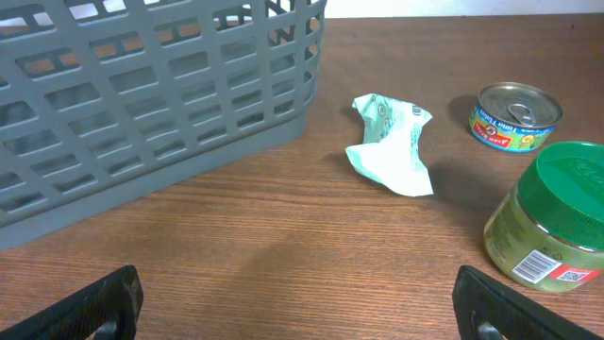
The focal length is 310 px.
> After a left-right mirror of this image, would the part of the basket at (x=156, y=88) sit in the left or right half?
right
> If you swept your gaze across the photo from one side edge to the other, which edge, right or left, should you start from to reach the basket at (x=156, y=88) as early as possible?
left
